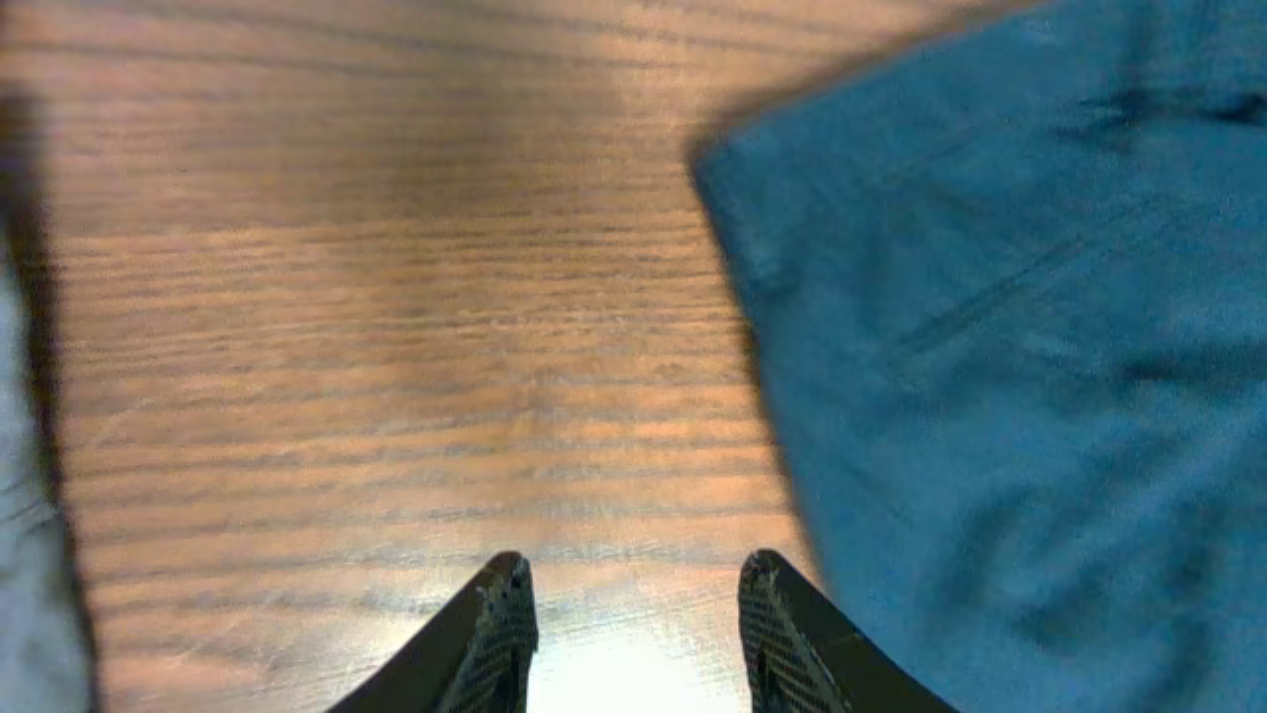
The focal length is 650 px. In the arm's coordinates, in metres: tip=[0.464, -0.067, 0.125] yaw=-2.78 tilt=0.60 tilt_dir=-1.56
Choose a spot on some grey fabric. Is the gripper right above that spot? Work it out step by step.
Grey fabric: pixel (46, 666)
Spot straight below the gripper: (550, 491)
Gap right in the image ≈ -0.138 m
Gap up in the image ≈ -0.044 m
Image right, in the arm's axes = (cos(yaw), sin(yaw)) = (cos(-2.78), sin(-2.78)) = (-0.935, -0.354)
Image up, in the arm's axes = (-sin(yaw), cos(yaw)) = (0.354, -0.935)
Move = gap right × image right + gap up × image up = -0.138 × (-0.935, -0.354) + (-0.044) × (0.354, -0.935) = (0.113, 0.090) m
New position = tip + move = (0.464, -0.067) + (0.113, 0.090) = (0.577, 0.023) m
Length of the move = √(0.113² + 0.090²) = 0.144 m
Lined up (within 0.02 m)? 0.144 ≥ 0.02, so no
